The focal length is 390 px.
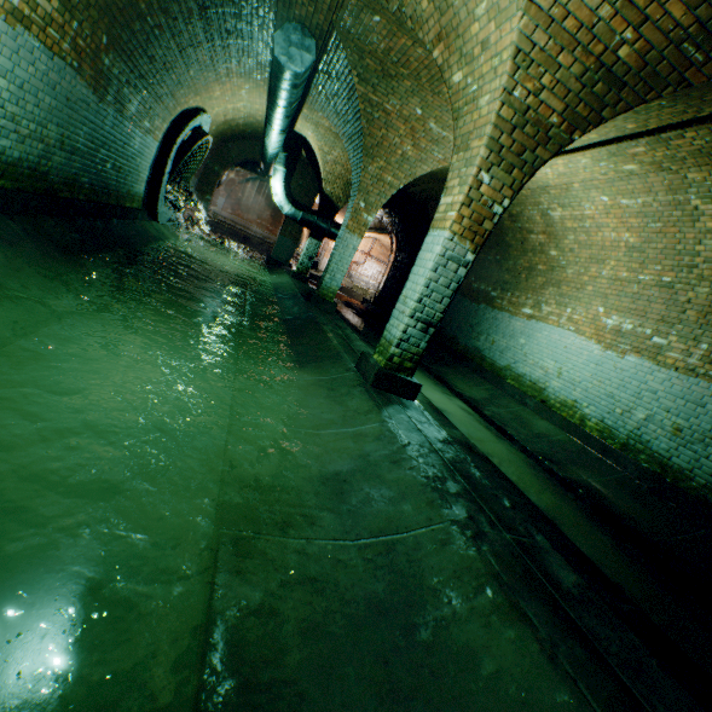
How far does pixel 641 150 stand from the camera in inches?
213

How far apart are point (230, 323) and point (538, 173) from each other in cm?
643

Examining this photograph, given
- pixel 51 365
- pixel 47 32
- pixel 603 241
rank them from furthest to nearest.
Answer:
pixel 603 241 → pixel 47 32 → pixel 51 365

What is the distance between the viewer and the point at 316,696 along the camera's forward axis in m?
1.38

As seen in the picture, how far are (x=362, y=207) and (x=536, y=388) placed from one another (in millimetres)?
5650

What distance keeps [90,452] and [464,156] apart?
14.0 ft

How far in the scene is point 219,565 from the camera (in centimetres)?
174

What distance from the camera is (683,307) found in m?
6.42

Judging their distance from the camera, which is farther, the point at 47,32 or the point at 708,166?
the point at 708,166

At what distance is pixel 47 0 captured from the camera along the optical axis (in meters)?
3.98

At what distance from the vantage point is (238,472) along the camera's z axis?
2434mm

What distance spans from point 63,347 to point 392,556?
3045mm

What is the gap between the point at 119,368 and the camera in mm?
3260

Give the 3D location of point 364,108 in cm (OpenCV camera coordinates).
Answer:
(16, -468, 725)

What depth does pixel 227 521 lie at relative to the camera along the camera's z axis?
201 centimetres

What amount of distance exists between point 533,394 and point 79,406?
8.56 m

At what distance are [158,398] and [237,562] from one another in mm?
1767

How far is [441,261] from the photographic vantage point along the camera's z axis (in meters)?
4.19

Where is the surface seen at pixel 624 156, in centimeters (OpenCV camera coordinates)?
(396, -295, 571)

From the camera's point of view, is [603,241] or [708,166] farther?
[603,241]

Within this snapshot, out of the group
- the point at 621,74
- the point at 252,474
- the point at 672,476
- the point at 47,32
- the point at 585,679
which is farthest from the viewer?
the point at 672,476

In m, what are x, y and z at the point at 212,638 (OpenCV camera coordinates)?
(-0.53, 1.04, 1.44)

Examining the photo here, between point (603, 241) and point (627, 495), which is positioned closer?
point (627, 495)
